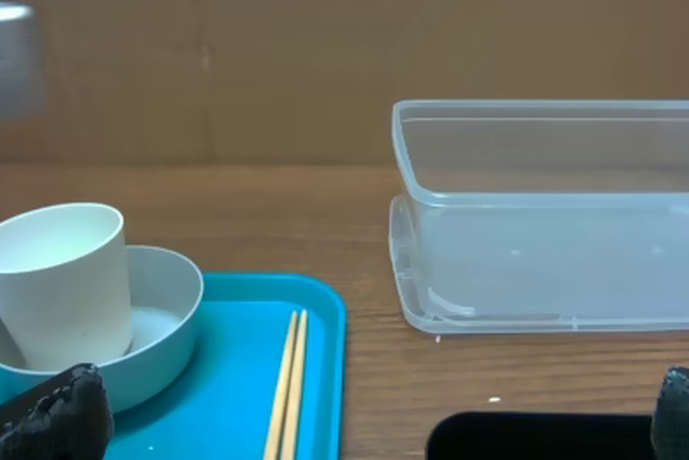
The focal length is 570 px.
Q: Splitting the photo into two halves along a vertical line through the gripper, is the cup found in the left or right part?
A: left
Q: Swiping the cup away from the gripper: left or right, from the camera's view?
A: left
